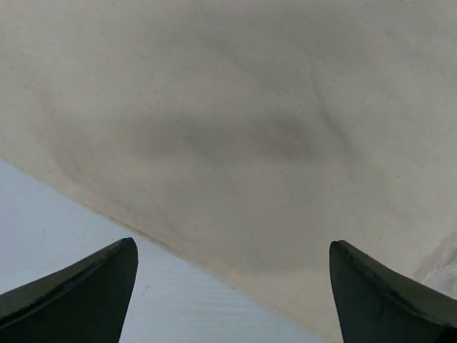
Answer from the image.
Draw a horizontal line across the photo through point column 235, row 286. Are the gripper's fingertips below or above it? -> above
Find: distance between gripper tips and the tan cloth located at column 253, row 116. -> 9.0 centimetres
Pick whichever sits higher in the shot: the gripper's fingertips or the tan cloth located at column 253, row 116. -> the tan cloth located at column 253, row 116
